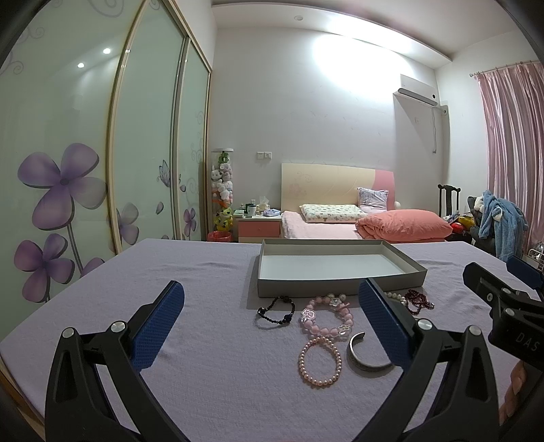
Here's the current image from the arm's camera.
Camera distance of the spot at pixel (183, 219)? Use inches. 67.0 inches from the camera.
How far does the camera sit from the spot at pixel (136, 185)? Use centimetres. Its depth is about 100.3 centimetres.
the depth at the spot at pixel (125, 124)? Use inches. Its depth is about 31.6 inches.
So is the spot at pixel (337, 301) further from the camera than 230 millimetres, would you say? yes
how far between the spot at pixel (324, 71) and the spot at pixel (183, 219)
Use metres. ~2.383 metres
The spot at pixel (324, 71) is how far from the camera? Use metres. About 2.091 metres.
